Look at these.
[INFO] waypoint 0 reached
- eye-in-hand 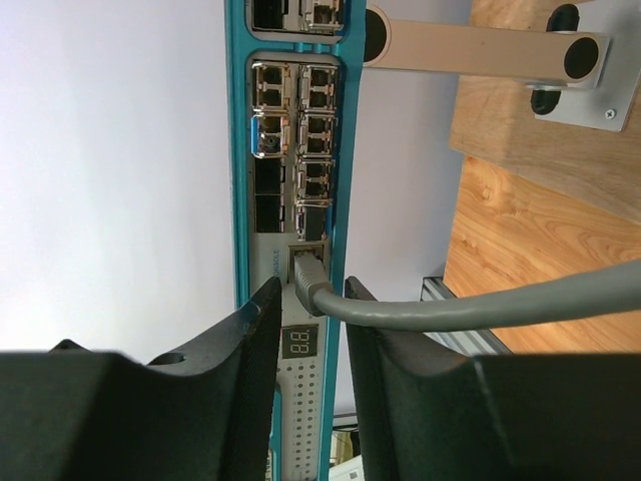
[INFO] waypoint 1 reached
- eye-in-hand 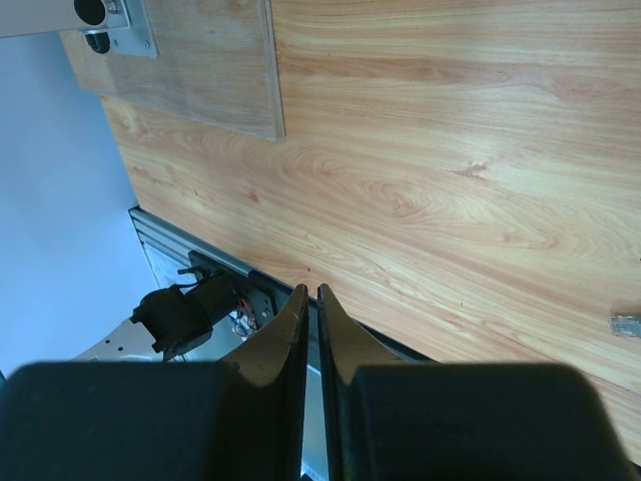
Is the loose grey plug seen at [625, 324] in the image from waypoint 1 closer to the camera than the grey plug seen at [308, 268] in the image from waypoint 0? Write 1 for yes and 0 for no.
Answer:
0
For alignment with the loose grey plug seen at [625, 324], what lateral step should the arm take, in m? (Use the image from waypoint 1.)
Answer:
0.193 right
